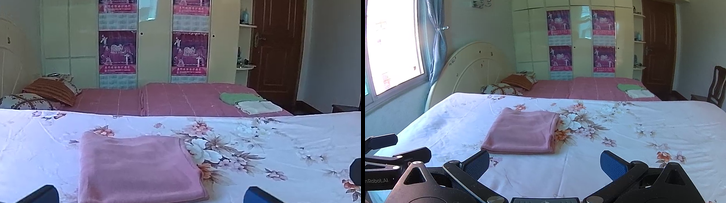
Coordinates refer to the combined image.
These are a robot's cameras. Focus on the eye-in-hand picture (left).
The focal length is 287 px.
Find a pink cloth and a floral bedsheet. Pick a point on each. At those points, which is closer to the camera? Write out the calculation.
Pink cloth: at (139, 170), depth ~ 56.3 cm
Floral bedsheet: at (294, 152), depth ~ 70.2 cm
Compare the depths: 56.3 < 70.2
Answer: pink cloth
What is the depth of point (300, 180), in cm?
57.7
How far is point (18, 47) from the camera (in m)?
1.939
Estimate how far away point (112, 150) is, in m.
0.626
